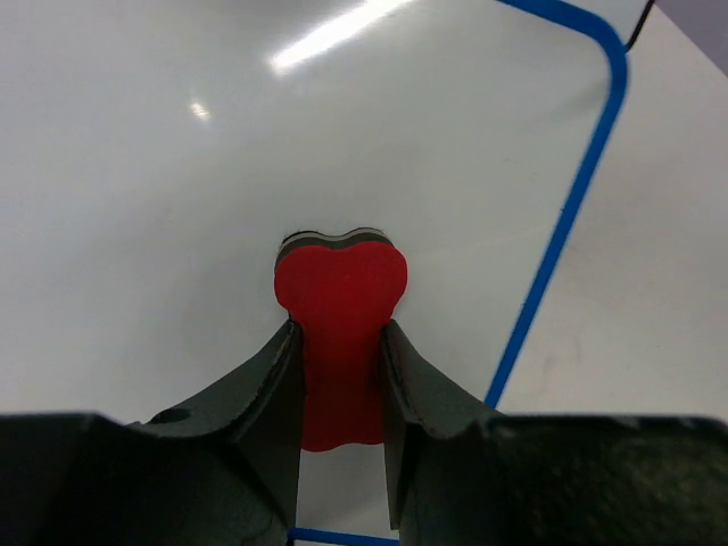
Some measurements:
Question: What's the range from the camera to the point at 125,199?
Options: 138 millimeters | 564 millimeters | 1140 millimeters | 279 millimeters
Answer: 138 millimeters

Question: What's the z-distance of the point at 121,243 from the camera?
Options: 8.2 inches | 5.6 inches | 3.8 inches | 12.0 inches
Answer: 5.6 inches

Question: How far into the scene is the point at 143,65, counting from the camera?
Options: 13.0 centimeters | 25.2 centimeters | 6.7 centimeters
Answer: 13.0 centimeters

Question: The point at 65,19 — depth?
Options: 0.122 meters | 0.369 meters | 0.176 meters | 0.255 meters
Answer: 0.122 meters

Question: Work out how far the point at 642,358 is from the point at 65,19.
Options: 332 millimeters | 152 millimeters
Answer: 332 millimeters

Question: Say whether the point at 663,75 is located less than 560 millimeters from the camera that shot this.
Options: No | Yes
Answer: Yes

